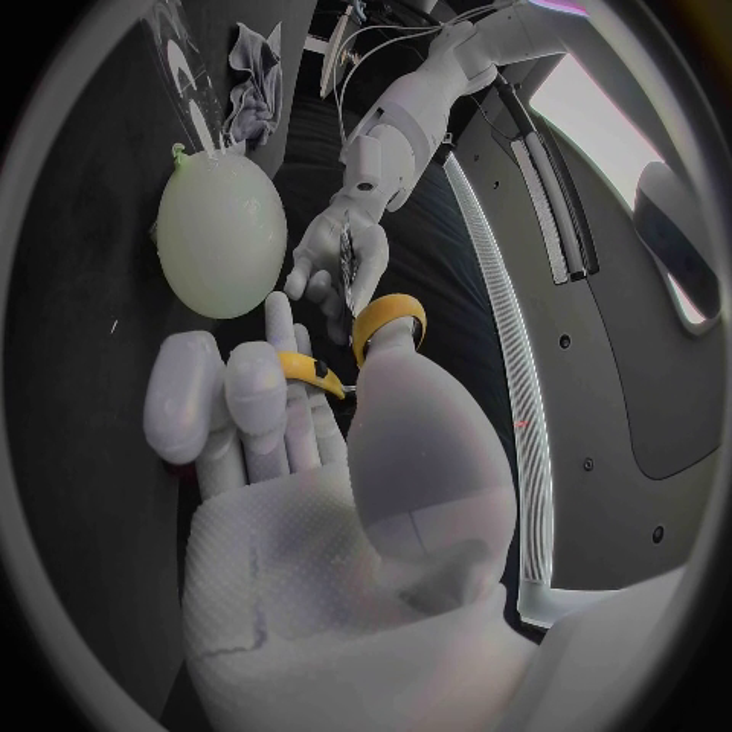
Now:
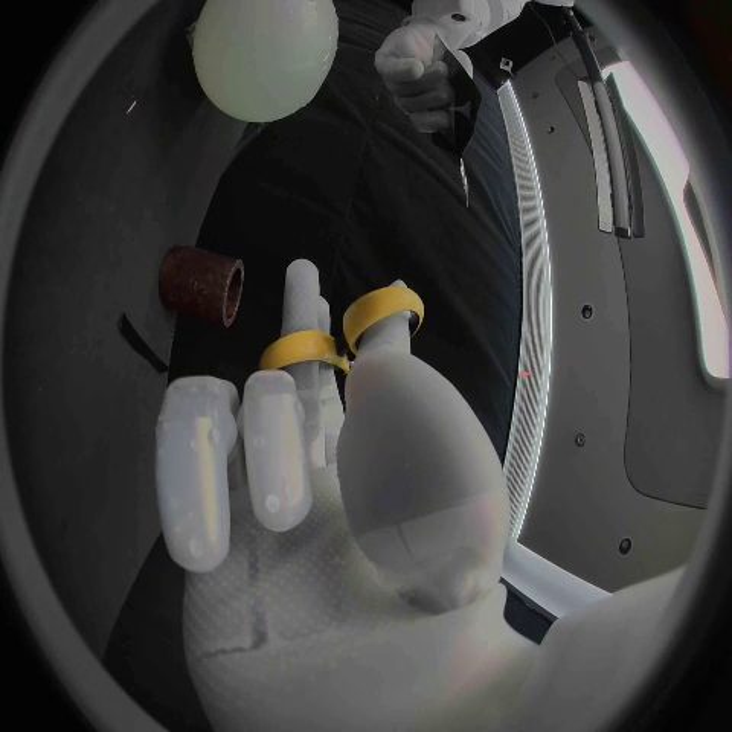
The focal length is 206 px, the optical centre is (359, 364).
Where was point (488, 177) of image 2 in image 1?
[448, 253]
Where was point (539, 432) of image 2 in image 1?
[546, 474]
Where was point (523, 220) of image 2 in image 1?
[488, 279]
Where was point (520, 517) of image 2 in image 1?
[548, 562]
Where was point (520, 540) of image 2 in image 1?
[553, 585]
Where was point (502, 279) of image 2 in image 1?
[479, 345]
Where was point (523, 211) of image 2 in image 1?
[486, 270]
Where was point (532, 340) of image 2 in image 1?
[520, 390]
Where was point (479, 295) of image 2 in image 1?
[460, 370]
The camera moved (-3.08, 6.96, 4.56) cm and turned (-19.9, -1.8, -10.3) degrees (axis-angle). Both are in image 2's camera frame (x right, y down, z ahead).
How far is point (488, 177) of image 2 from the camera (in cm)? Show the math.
In image 1: (448, 253)
Lens distortion: too large to triangulate
Estimated depth ≈ 104.5 cm
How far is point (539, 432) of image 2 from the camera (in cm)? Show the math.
In image 1: (546, 474)
Lens distortion: too large to triangulate
Estimated depth ≈ 100.8 cm
